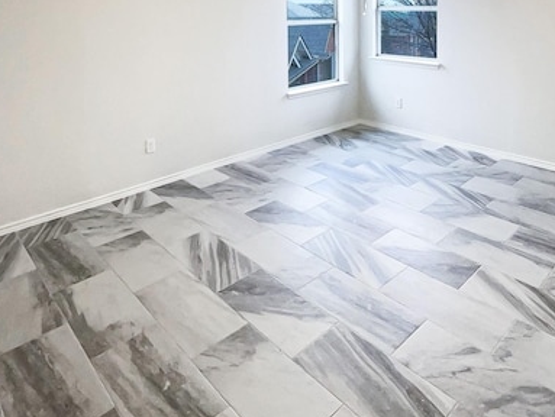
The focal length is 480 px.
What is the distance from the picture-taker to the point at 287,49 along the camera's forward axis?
496 cm

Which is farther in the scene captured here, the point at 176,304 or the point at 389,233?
the point at 389,233

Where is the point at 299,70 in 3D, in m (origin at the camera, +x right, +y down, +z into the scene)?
(0.25, -1.58, 5.31)

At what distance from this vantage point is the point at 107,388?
2146 millimetres

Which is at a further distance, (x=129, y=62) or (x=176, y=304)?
(x=129, y=62)

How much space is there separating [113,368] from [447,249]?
1935 millimetres

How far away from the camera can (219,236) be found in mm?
3354

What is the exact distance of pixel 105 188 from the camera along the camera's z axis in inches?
160

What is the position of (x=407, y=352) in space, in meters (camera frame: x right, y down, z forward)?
(0.59, 0.64, 2.15)

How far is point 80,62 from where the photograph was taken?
3.70m

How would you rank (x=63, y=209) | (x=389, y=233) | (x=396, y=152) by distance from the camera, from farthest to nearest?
(x=396, y=152) > (x=63, y=209) > (x=389, y=233)

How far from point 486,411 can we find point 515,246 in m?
1.41

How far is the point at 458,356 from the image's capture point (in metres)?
2.08

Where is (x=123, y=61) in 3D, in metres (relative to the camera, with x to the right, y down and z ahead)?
(-1.20, -1.18, 3.90)

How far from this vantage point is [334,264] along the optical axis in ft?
9.55

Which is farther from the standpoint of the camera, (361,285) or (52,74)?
(52,74)

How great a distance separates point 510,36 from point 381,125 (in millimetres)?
1901

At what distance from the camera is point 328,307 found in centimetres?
252

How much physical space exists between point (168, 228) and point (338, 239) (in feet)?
3.95

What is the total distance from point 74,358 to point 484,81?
4.05 meters

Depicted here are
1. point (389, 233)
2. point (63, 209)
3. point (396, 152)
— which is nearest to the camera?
point (389, 233)

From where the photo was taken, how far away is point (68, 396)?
213cm

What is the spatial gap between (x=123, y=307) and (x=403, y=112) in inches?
151
